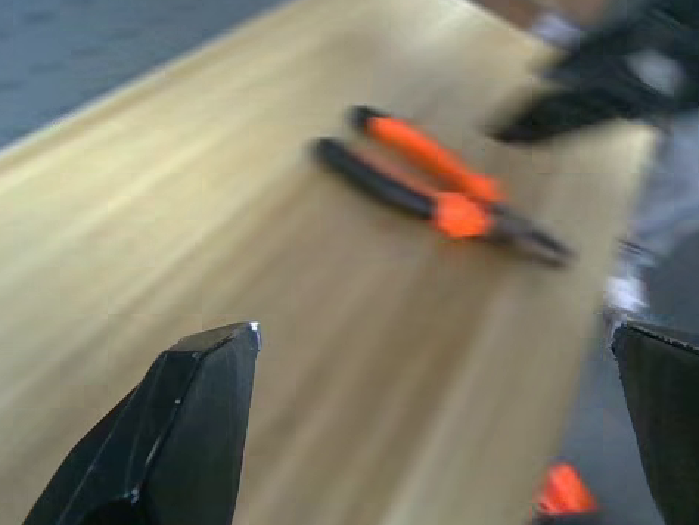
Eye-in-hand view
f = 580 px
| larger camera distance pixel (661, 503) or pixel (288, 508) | Pixel (288, 508) |
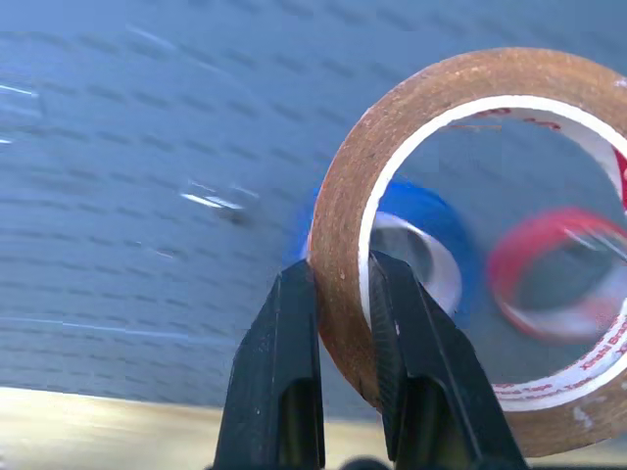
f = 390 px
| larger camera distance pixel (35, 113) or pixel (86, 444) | Pixel (86, 444) |
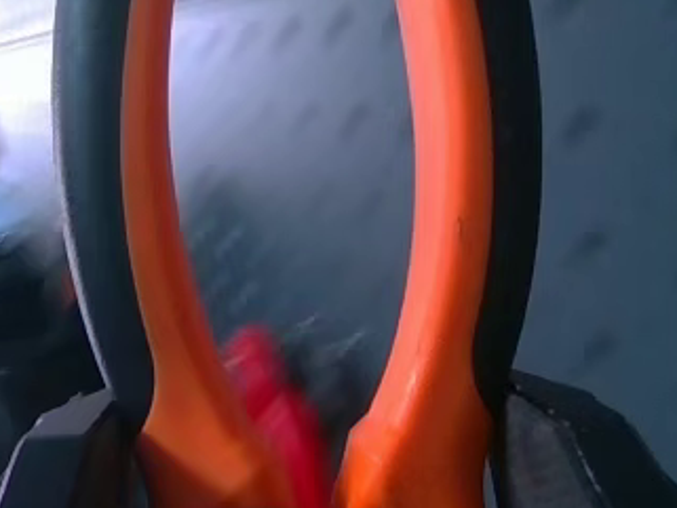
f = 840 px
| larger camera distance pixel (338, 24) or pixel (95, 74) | Pixel (338, 24) |
